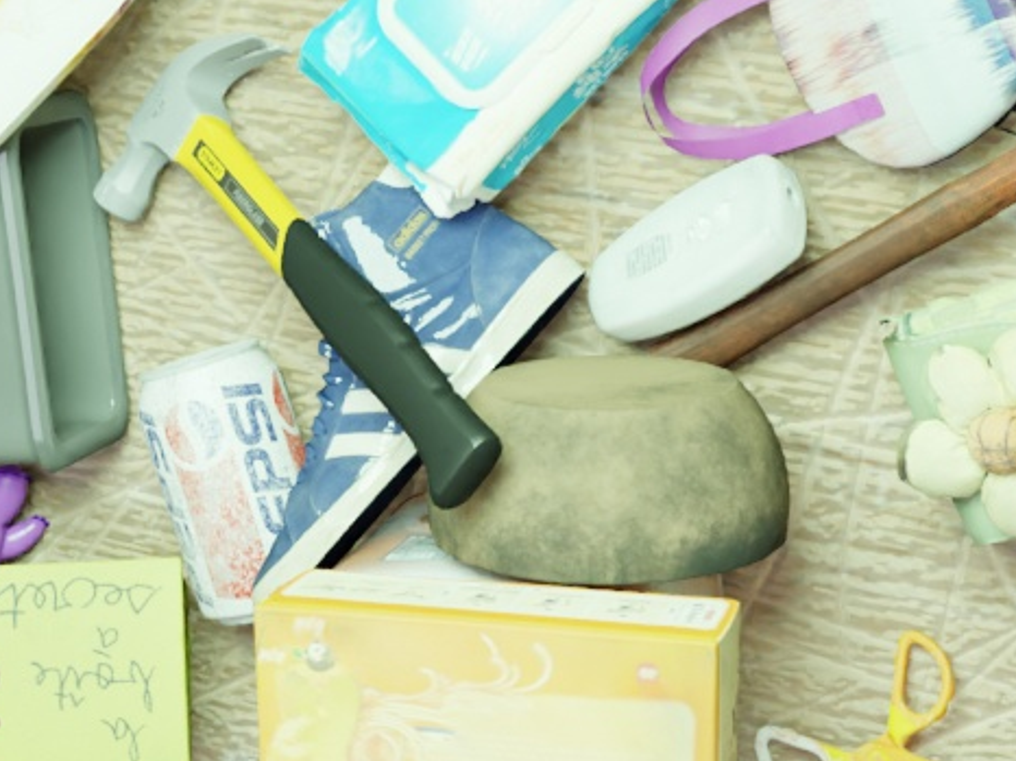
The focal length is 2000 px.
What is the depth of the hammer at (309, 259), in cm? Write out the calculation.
Opposite edges: (132, 121), (500, 450)
Physical span across the view ≈ 23.0 cm
Apparent span = sqrt((500 - 132)^2 + (450 - 121)^2) = 494 px
Distance = focal length * physical span / apparent span = 2000 * 23.0 / 494 = 93.1 cm
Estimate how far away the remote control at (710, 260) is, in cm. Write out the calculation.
Opposite edges: (591, 317), (802, 188)
Physical span across the view ≈ 11.5 cm
Apparent span = sqrt((802 - 591)^2 + (317 - 188)^2) = 247 px
Distance = focal length * physical span / apparent span = 2000 * 11.5 / 247 = 93.1 cm
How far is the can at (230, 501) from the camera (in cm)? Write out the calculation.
Opposite edges: (169, 362), (250, 621)
Physical span across the view ≈ 14.2 cm
Apparent span = sqrt((250 - 169)^2 + (621 - 362)^2) = 271 px
Distance = focal length * physical span / apparent span = 2000 * 14.2 / 271 = 104.8 cm
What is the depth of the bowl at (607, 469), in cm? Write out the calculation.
Opposite edges: (429, 513), (788, 510)
Physical span across the view ≈ 16.2 cm
Apparent span = sqrt((788 - 429)^2 + (513 - 510)^2) = 359 px
Distance = focal length * physical span / apparent span = 2000 * 16.2 / 359 = 90.3 cm
